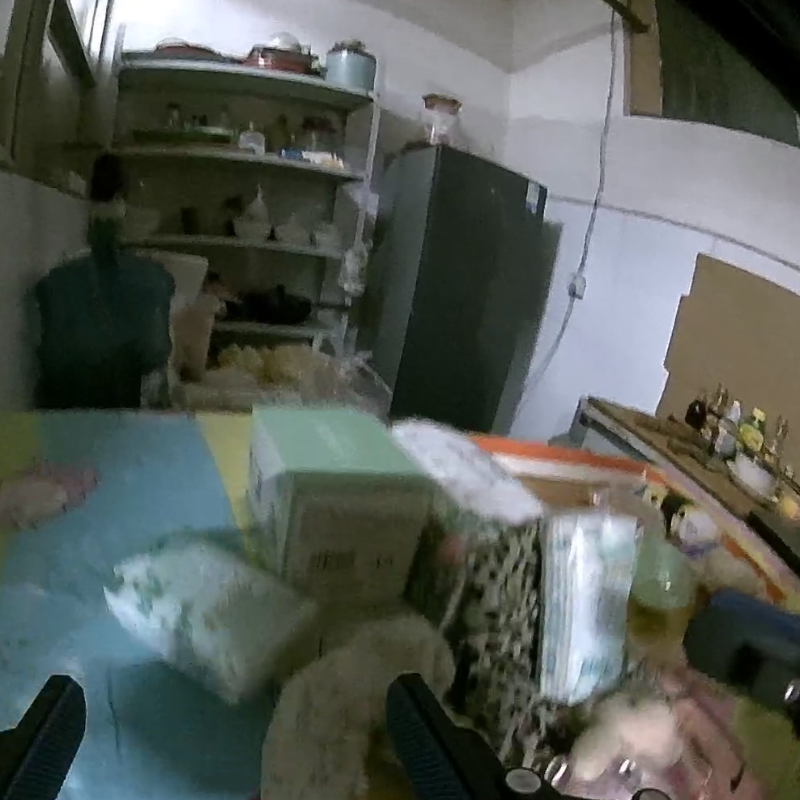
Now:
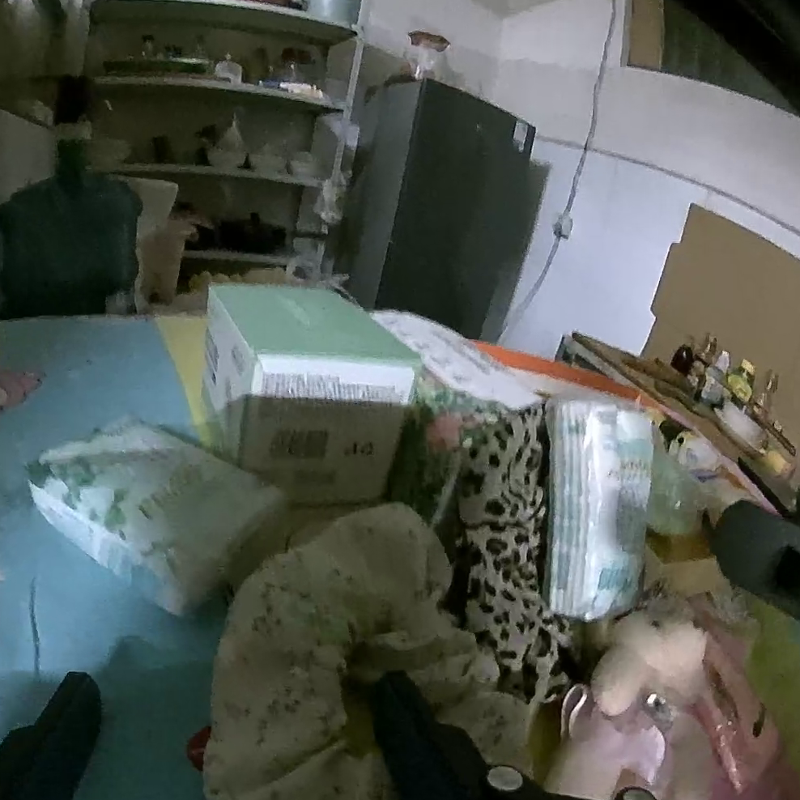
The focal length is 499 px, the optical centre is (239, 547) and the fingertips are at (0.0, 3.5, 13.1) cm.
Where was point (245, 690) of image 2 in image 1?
[288, 765]
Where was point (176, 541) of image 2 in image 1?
[234, 647]
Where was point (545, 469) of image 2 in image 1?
[538, 575]
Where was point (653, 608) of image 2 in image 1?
[635, 687]
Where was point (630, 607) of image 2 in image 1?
[614, 687]
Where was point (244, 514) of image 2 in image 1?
[287, 625]
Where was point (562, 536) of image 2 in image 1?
[550, 633]
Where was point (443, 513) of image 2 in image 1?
[450, 619]
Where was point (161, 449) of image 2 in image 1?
[218, 566]
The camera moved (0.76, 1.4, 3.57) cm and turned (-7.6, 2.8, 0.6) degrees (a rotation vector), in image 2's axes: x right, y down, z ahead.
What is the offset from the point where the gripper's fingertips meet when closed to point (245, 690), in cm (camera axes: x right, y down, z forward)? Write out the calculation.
Match in image 1: (288, 765)
Lens distortion: too large to triangulate
Estimated depth ≈ 11.5 cm
Right of the camera = (x - centre x) · depth / focal length = (245 - 239) · 11.5 / 499 = 0.1 cm
Down from the camera = (y - centre y) · depth / focal length = (690 - 547) · 11.5 / 499 = 3.3 cm
Offset = (right, down, depth) - fingertips = (0.1, 3.3, 11.5) - (0.0, 3.5, 13.1) = (0.1, -0.2, -1.6) cm
Is that point where the fingertips would close? yes
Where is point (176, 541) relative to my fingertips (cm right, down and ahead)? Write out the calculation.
Match in image 1: (234, 647)
Lens distortion: small
With the camera's turn undone = (234, 647) rotated by (7.6, -2.8, -0.6) degrees = (211, 580)
Disparity in y = 580 - 541 = 39 px
Pixels from centre = 580 - 547 = 33 px
Depth = (focal length · move down - pixels from centre · move ahead) / disparity = (499 · 1.4 - 33 · 3.57) / 39 = (698.6 - 117.81) / 39 = 580.79 / 39 = 14.9 cm
Right of the camera = (x - centre x) · depth / focal length = (176 - 239) · 14.9 / 499 = -1.9 cm
Down from the camera = (y - centre y) · depth / focal length = (541 - 547) · 14.9 / 499 = -0.2 cm
Offset = (right, down, depth) - fingertips = (-1.9, -0.2, 14.9) - (0.0, 3.5, 13.1) = (-1.9, -3.7, 1.8) cm
Is that point where the fingertips would close? no
